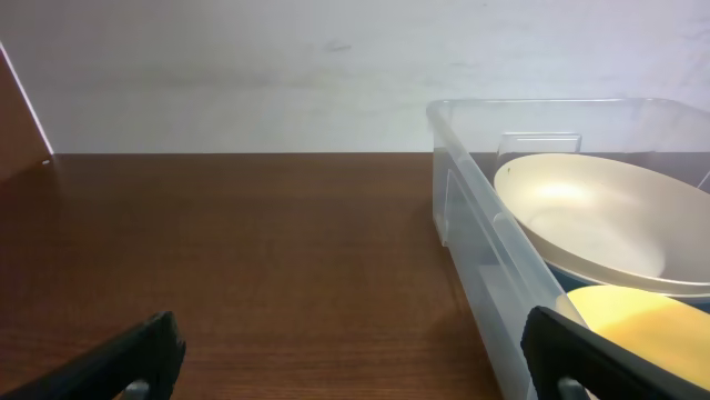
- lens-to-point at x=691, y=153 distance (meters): 0.369
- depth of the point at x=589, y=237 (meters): 0.363
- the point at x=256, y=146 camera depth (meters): 0.635
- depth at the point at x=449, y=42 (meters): 0.545
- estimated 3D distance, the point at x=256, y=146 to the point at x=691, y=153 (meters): 0.588
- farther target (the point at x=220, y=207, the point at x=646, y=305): point at x=220, y=207
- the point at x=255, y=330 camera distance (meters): 0.305
